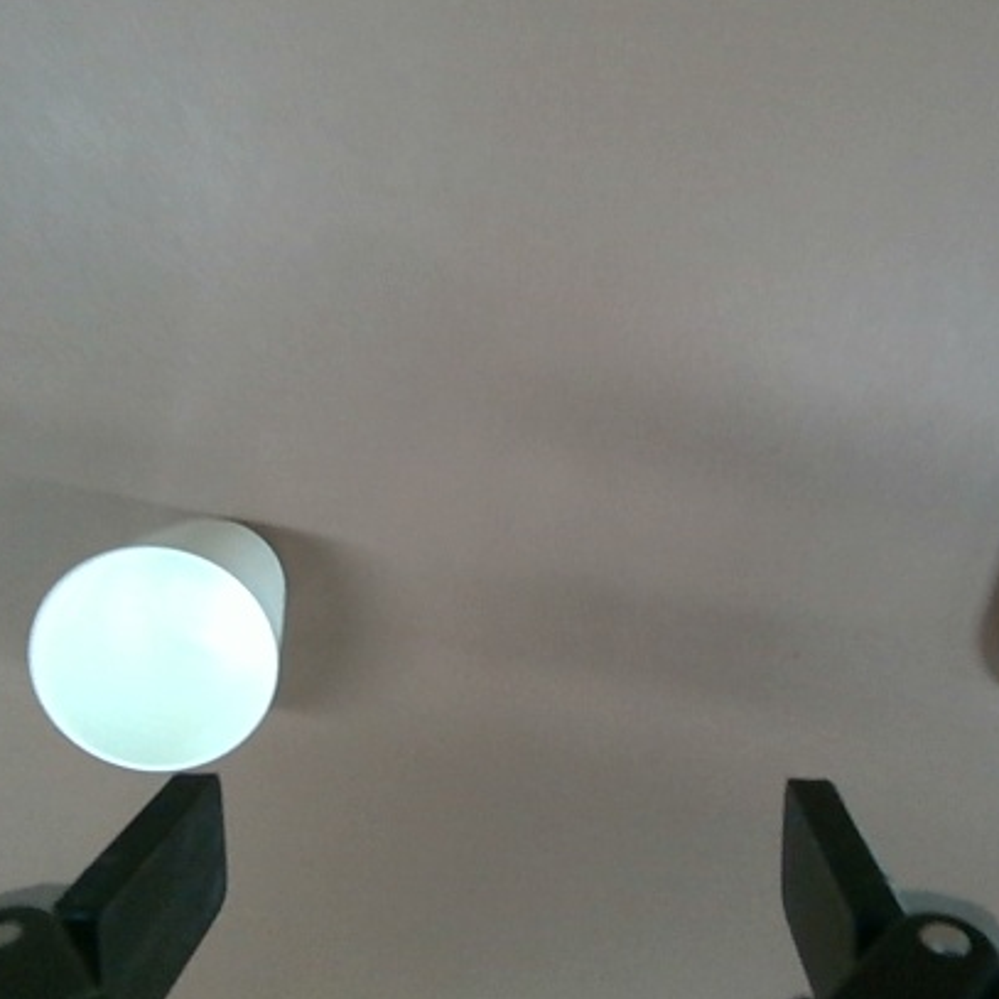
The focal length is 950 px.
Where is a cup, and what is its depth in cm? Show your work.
Pixel: (158, 636)
Edge pixels: (126, 546), (208, 762)
Span in the image = √((208 − 126)² + (762 − 546)²) = 231 px
Physical span ≈ 7.6 cm
Distance from the camera = focal length × physical span ÷ span in the image = 950 × 7.6 ÷ 231 = 31.3 cm
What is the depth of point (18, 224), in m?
0.350
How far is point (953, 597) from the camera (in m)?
0.429
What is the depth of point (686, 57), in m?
0.369
